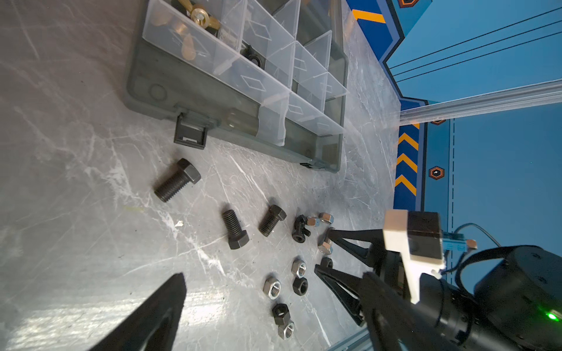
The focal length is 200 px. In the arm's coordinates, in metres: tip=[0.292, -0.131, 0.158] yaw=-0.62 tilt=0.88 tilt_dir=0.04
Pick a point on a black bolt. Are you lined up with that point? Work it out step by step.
Black bolt: at (188, 174)
Spot straight below the gripper: (171, 229)
Offset right in the picture ≈ 0.007 m
Offset up in the picture ≈ 0.052 m
Picture right, in the arm's axes = (cos(yaw), sin(yaw)) = (cos(-0.62), sin(-0.62)) = (0.814, -0.581)
Picture up, in the arm's axes = (-sin(yaw), cos(yaw)) = (0.581, 0.814)
Move = offset right × picture right + offset up × picture up = 0.007 × (0.814, -0.581) + 0.052 × (0.581, 0.814) = (0.036, 0.038) m
Target = tip + move = (0.292, -0.131) + (0.036, 0.038) = (0.328, -0.093) m
Length of the move = √(0.036² + 0.038²) = 0.052 m
Lined up (within 0.02 m)? 0.052 ≥ 0.02, so no
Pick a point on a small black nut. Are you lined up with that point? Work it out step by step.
Small black nut: at (282, 316)
Spot straight below the gripper: (171, 229)
Offset right in the picture ≈ 0.145 m
Offset up in the picture ≈ -0.140 m
Picture right, in the arm's axes = (cos(yaw), sin(yaw)) = (cos(-0.62), sin(-0.62)) = (0.814, -0.581)
Picture up, in the arm's axes = (-sin(yaw), cos(yaw)) = (0.581, 0.814)
Move = offset right × picture right + offset up × picture up = 0.145 × (0.814, -0.581) + (-0.140) × (0.581, 0.814) = (0.037, -0.198) m
Target = tip + move = (0.292, -0.131) + (0.037, -0.198) = (0.329, -0.329) m
Length of the move = √(0.037² + (-0.198)²) = 0.201 m
Lined up (within 0.02 m)? 0.201 ≥ 0.02, so no
